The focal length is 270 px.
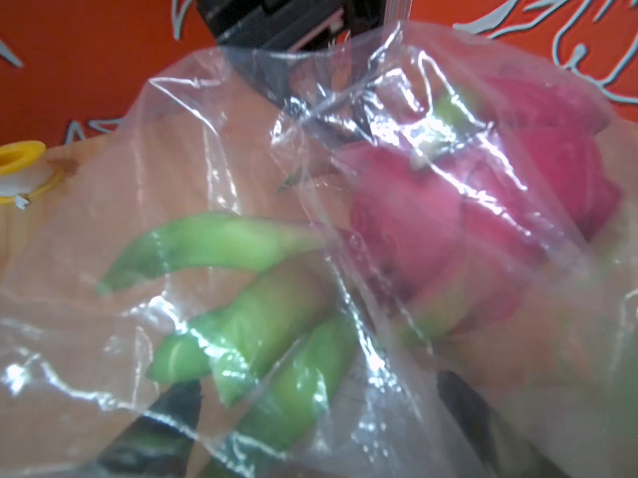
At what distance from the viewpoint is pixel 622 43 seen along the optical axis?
319 millimetres

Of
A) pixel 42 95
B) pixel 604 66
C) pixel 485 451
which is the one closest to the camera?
pixel 485 451

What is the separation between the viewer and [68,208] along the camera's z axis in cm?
22.5

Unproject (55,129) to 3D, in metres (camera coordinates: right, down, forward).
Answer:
(-0.320, -0.124, 0.325)

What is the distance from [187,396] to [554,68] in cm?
50.4

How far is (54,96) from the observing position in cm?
30.9

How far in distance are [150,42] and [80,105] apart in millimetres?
112

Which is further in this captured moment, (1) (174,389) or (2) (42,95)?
(2) (42,95)

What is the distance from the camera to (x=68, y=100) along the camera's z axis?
1.045 ft

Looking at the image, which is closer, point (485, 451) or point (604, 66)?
point (485, 451)

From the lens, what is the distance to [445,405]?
9.7cm

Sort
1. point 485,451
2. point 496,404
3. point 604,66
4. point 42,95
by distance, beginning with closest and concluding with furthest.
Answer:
point 485,451
point 496,404
point 42,95
point 604,66

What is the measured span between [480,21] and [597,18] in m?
0.145

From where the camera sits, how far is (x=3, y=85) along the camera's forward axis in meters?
0.283

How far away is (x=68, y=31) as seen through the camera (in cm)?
29.0

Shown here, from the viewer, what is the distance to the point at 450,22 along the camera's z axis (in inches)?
18.00

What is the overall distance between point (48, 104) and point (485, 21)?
1.998 feet

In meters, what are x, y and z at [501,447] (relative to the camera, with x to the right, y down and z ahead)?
(0.045, 0.048, 0.068)

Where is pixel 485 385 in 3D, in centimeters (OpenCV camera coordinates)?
(7.7, 6.3, 12.6)

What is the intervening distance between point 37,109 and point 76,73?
5.8cm

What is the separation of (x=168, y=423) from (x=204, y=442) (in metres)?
0.016

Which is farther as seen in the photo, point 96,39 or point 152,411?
point 96,39

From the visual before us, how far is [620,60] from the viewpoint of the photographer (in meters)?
0.325
